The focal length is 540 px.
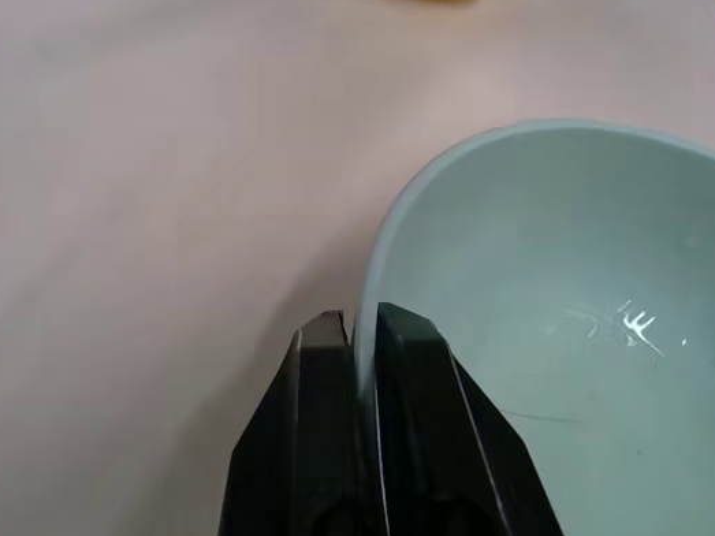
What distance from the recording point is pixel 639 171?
12.2 centimetres

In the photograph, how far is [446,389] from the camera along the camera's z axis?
68 millimetres

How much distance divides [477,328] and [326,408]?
7.3 centimetres

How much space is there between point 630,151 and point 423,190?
58 millimetres

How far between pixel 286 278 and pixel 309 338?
0.250 ft

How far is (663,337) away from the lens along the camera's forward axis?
0.140 meters

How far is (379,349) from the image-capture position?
7.8cm

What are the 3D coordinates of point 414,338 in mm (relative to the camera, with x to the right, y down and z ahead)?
(8, 10, 74)

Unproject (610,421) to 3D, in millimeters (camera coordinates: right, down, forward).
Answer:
(62, 38, 132)

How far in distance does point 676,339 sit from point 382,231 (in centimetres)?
9.8

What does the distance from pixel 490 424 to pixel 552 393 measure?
0.073m

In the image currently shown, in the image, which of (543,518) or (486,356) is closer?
(543,518)

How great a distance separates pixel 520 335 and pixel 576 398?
20 millimetres

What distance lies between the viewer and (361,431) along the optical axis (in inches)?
2.89

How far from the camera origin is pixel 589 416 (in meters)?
0.132

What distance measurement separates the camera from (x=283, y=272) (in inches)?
5.93

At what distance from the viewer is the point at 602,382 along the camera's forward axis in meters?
0.136

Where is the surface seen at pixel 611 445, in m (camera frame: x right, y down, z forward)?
(0.061, 0.043, 0.130)

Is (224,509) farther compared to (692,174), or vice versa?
(692,174)

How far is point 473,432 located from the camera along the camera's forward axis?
0.064 m

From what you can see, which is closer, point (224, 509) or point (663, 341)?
point (224, 509)
